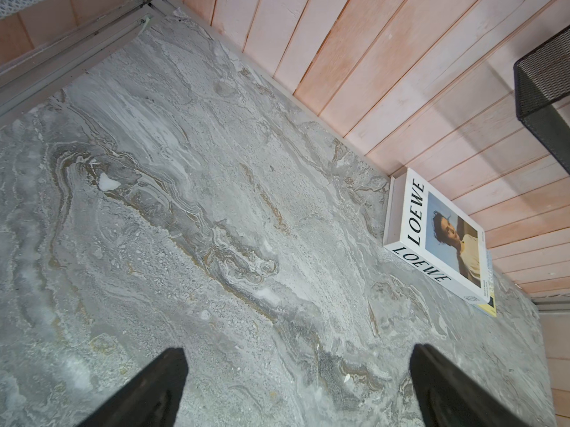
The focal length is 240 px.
Depth check: is pixel column 238, row 363 in front of pixel column 509, row 311 from the camera's point of view? Return a boolean.
true
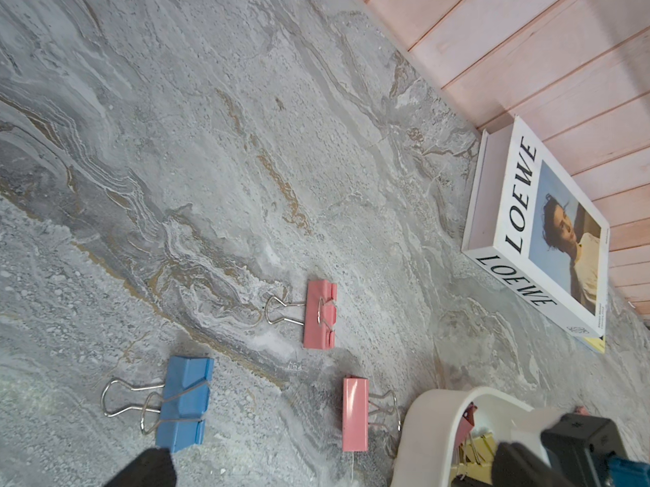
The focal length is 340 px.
Depth check: is pixel column 78, row 229 in front of pixel column 448, row 287 from the camera's point of view? Return a boolean.
true
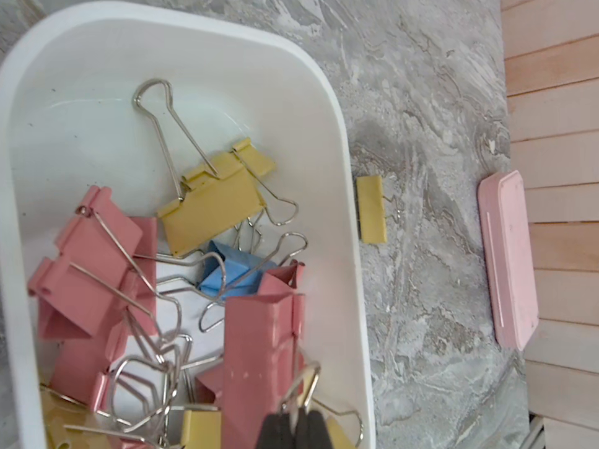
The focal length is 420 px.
Depth check: is pixel column 584, row 175 in front of pixel column 339, row 236 from the camera's point of view? Return a boolean.
false
